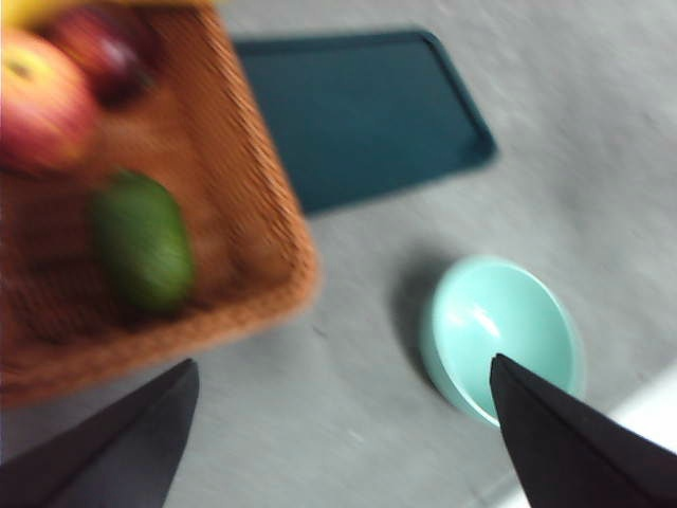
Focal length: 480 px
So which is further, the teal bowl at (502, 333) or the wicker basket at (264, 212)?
The farther one is the teal bowl.
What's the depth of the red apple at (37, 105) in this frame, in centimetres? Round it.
That's 26 centimetres.
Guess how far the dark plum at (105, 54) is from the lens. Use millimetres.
Roughly 297 millimetres.
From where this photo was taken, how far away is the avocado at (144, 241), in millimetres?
It's roughly 264 millimetres from the lens.
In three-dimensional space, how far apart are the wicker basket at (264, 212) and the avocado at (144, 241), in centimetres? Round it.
That's roughly 8 centimetres.
